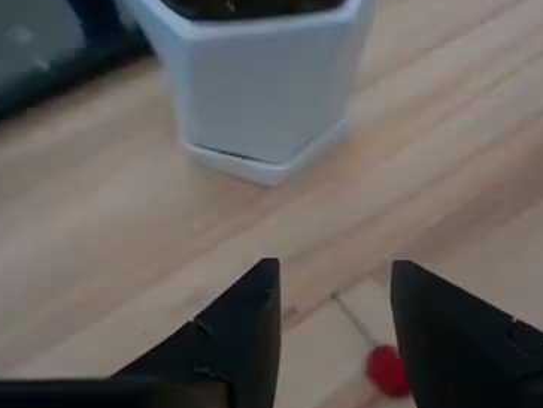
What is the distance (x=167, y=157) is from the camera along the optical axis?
1.144 feet

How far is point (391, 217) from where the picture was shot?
12.38 inches

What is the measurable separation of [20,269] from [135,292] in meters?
0.078

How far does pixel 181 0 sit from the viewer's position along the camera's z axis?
0.248 m

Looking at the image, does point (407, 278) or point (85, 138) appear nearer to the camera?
point (407, 278)

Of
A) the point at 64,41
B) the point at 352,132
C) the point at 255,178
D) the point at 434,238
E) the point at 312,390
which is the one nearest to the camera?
the point at 312,390

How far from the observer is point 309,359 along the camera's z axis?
275mm

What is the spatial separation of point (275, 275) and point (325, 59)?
16.1 cm

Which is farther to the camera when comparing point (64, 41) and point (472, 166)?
point (64, 41)

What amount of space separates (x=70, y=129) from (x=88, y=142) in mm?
21

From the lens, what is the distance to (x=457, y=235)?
30.5 cm

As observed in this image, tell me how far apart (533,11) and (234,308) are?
432mm

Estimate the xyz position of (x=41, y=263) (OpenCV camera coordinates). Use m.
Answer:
(-0.147, 0.038, 0.315)

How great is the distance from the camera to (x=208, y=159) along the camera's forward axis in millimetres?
328

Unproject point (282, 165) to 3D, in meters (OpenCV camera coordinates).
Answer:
(0.007, -0.025, 0.314)

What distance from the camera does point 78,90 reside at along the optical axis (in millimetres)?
384

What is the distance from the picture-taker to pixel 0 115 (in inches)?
14.50

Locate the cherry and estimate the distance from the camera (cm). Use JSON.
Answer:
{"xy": [387, 368], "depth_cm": 26.4}
